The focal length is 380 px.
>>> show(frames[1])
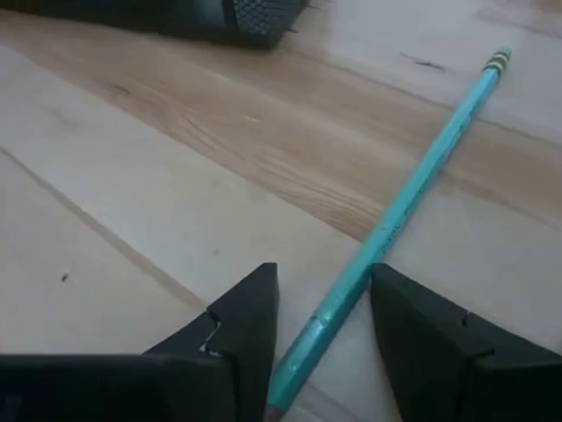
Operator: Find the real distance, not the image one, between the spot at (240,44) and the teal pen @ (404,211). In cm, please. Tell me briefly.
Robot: Close to 11.1 cm.
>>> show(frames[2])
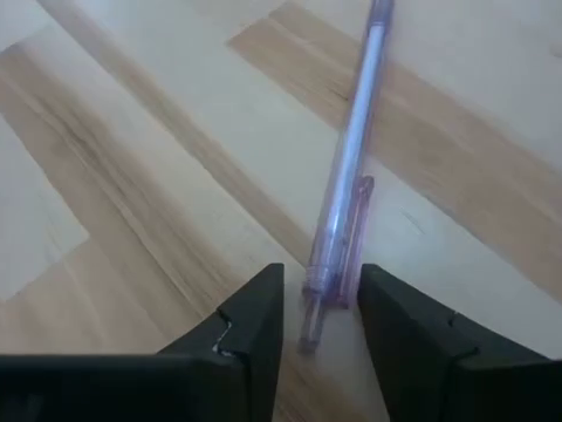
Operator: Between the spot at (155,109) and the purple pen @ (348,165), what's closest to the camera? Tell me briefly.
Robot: Looks like the purple pen @ (348,165).
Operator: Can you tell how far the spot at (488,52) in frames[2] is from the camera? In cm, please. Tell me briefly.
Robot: It's about 13.4 cm away.
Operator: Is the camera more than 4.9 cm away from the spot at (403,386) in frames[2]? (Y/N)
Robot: Y.
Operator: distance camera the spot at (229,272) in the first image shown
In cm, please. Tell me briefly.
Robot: Depth: 10.7 cm.
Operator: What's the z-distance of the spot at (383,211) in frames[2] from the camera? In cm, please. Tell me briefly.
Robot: The spot at (383,211) in frames[2] sits about 11.2 cm away.
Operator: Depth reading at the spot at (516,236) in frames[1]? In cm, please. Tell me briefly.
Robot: It's 10.8 cm away.
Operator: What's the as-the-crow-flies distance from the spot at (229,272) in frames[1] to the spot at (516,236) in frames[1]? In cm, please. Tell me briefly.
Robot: My estimate is 8.3 cm.
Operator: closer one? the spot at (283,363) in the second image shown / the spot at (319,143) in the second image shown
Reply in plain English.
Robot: Looks like the spot at (283,363) in the second image shown.
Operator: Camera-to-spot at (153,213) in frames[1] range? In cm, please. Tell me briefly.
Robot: 12.0 cm or so.
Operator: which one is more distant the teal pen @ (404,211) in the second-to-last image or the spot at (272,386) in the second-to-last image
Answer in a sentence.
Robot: I'd go with the teal pen @ (404,211) in the second-to-last image.
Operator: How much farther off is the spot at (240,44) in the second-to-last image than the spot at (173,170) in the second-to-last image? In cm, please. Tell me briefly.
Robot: by 4.3 cm
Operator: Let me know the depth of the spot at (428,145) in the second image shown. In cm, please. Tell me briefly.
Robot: Approximately 12.0 cm.
